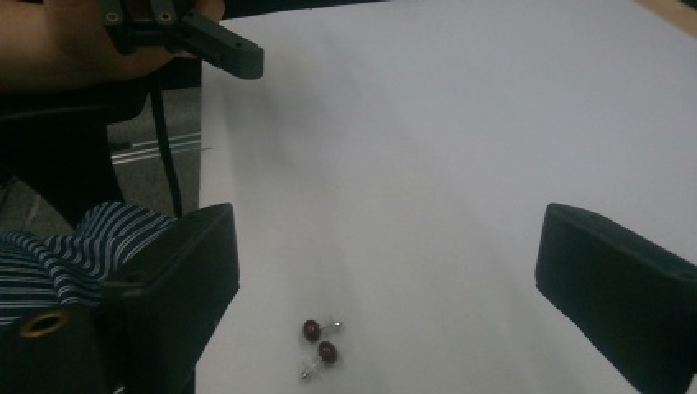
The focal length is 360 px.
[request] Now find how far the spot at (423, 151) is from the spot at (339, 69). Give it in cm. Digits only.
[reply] 13.1
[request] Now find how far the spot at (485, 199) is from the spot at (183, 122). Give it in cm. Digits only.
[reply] 129.6
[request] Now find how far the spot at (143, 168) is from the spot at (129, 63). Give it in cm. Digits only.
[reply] 98.8
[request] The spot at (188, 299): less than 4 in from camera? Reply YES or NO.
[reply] YES.
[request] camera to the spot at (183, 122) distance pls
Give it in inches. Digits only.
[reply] 51.3
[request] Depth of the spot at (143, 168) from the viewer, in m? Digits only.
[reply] 1.132
